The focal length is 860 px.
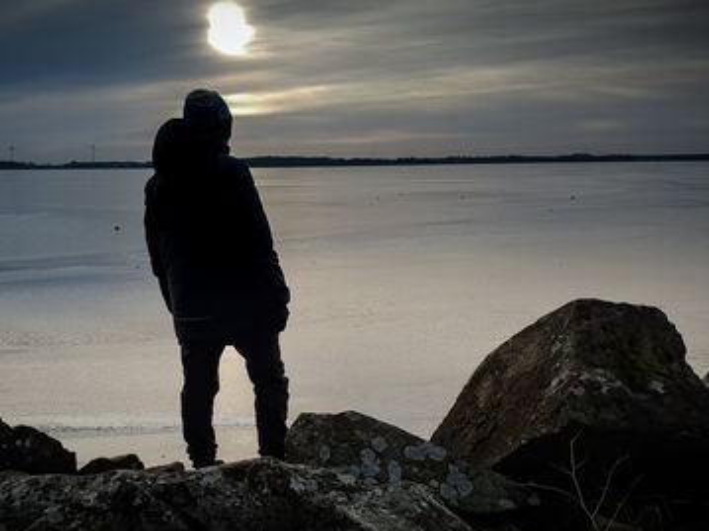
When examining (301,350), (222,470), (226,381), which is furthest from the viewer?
(301,350)

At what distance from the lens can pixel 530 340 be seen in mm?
5215

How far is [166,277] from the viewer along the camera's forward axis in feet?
16.2

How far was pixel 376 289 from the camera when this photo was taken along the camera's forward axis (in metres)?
19.7

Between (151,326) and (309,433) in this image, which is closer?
(309,433)

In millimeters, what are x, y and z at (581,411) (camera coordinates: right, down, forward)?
(1094, 709, 4264)

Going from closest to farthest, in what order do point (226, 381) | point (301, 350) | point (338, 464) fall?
point (338, 464) → point (226, 381) → point (301, 350)

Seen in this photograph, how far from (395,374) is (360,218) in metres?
38.6

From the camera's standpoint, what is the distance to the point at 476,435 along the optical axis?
4903 millimetres

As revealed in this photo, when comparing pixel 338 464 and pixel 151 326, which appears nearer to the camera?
pixel 338 464

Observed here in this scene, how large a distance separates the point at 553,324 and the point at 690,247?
88.0ft

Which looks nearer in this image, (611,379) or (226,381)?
(611,379)

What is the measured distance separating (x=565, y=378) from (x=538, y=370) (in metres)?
0.32

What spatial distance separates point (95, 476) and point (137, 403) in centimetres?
722

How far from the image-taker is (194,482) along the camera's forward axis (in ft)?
9.46

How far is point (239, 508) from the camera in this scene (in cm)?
283

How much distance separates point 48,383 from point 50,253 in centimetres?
2003

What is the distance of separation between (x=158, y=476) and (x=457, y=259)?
2407 centimetres

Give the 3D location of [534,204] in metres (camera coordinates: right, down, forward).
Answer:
(13.11, -4.49, 64.44)

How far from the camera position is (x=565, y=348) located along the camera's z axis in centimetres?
471

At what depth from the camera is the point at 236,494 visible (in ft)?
9.41

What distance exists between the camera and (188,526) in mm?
2766

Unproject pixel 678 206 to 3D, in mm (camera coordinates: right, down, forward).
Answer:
(21272, -3903, 58811)
